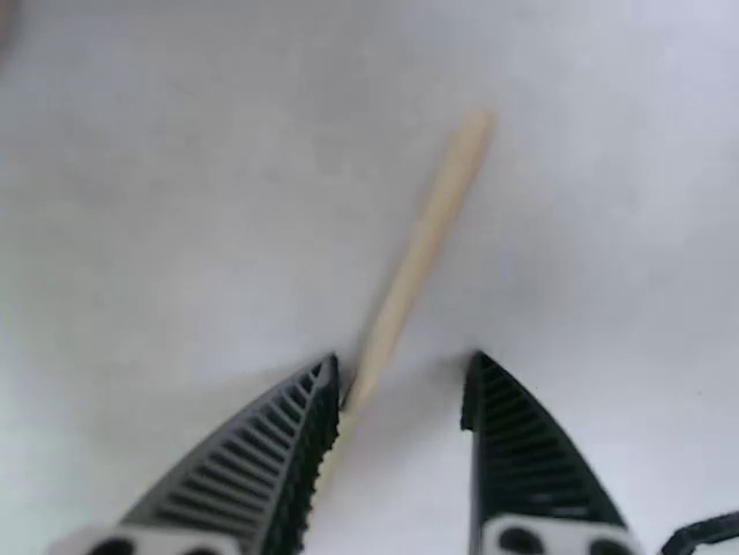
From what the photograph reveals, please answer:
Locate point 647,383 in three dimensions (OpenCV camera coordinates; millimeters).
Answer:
(80, 31, 146)

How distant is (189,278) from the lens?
0.107 m

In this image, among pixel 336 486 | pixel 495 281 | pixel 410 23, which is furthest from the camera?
pixel 336 486

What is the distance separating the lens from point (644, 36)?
92 millimetres

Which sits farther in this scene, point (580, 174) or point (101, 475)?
point (101, 475)

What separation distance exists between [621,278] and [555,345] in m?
0.023

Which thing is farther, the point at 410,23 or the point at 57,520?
the point at 57,520

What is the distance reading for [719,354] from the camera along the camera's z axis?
0.469 feet

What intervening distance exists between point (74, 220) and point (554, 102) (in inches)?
3.57

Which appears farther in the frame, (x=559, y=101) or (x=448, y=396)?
(x=448, y=396)

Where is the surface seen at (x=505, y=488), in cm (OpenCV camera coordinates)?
(2.5, 3.6, 8.9)

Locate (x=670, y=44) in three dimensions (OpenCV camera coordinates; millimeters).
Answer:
(56, -40, 94)

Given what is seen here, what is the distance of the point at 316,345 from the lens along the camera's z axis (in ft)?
0.399

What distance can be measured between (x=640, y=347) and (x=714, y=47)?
0.074 metres

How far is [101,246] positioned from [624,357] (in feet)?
0.419

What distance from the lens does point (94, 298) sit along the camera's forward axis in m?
0.106

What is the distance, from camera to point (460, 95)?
9.4 cm

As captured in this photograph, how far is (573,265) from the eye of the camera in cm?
11.9

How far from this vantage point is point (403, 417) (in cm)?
14.0

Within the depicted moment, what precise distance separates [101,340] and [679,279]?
13.3 centimetres

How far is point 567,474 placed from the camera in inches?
3.59

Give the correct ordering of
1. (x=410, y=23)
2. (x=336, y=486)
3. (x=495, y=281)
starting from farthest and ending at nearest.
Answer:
(x=336, y=486)
(x=495, y=281)
(x=410, y=23)

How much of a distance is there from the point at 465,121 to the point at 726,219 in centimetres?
6.8
